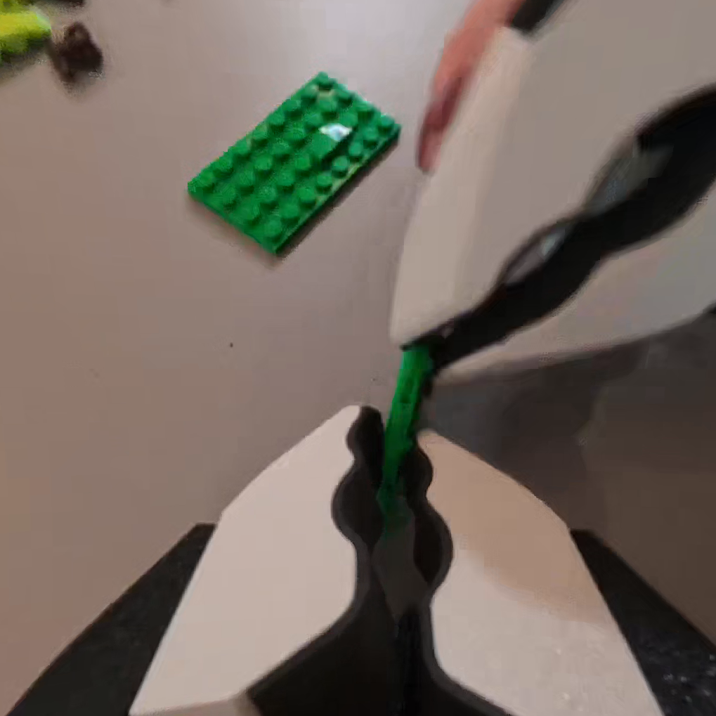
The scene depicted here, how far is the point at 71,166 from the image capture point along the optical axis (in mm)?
181

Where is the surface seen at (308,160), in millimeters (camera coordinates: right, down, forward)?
(-13, -55, 187)

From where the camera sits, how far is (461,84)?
11.9 centimetres

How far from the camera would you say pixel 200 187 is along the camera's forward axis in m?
0.18

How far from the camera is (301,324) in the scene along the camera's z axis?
6.50 inches

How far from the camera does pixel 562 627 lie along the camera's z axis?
0.07m

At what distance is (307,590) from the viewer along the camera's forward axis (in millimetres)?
77

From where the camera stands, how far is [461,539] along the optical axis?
0.285 feet

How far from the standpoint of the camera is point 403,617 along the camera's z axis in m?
0.13

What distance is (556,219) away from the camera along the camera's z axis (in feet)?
0.33
